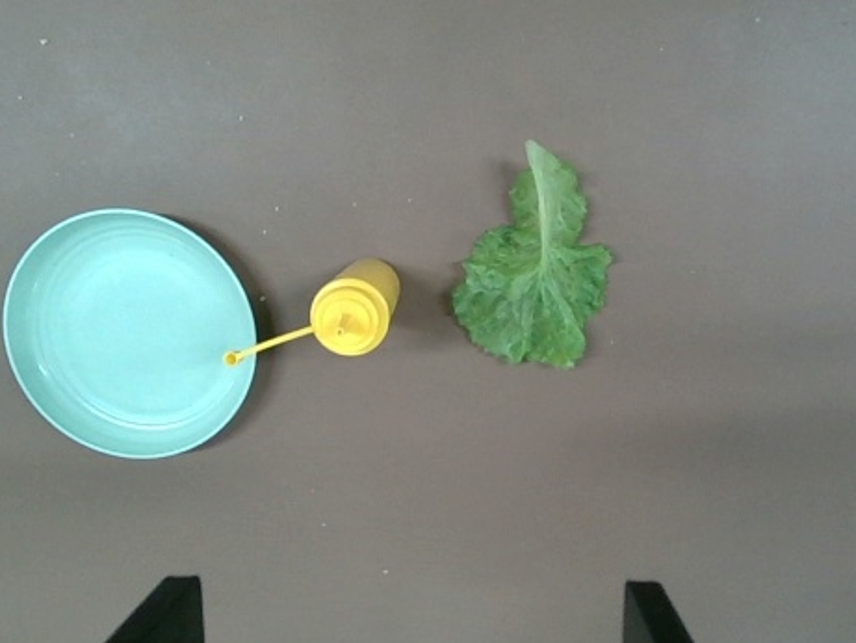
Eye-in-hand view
### In the frame, is the leaf to the right or to the left of the mint-green plate located at [125, 313]?
1) right
2) left
1)

### Hey, can you tell me if the mint-green plate located at [125, 313] is wider than 10 in?
1) No
2) Yes
1)

